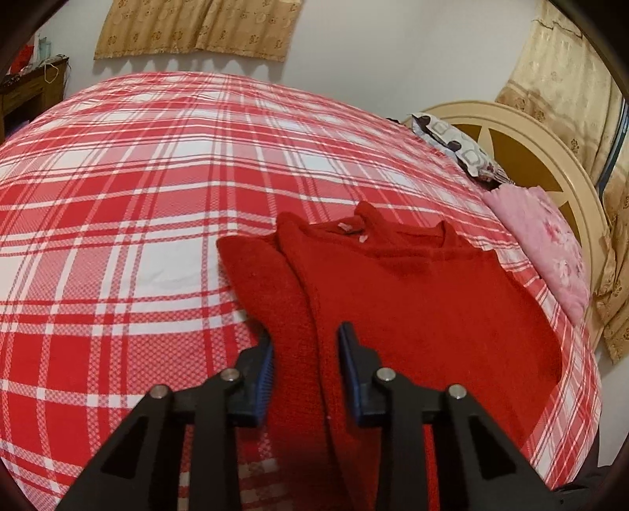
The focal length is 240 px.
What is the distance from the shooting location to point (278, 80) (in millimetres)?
1279

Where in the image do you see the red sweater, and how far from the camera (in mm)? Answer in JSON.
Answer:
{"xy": [425, 298], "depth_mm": 159}

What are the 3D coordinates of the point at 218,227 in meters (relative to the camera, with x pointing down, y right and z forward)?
(-0.026, -0.058, 0.147)

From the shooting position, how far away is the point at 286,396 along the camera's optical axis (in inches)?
3.57

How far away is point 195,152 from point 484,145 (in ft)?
4.182

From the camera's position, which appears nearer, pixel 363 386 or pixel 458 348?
pixel 363 386

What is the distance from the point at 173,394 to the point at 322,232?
13.2cm

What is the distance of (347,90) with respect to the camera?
4.702 ft

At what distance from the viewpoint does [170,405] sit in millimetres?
61

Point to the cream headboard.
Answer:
(530, 133)

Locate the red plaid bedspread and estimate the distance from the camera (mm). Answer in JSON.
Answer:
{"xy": [130, 196], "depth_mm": 138}

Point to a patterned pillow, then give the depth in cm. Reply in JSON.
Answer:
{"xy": [456, 145], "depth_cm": 74.9}

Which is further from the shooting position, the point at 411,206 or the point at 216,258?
the point at 411,206

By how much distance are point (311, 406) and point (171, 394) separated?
5.7 cm

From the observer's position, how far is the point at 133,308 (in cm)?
9.6

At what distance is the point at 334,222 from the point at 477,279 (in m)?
0.166

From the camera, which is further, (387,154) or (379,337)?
(387,154)

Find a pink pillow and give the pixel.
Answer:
(550, 251)

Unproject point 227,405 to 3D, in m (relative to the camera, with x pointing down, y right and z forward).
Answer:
(0.045, -0.026, 0.066)

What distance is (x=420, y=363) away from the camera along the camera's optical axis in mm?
120

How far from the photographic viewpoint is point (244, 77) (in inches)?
26.35

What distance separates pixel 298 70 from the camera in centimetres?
124.1
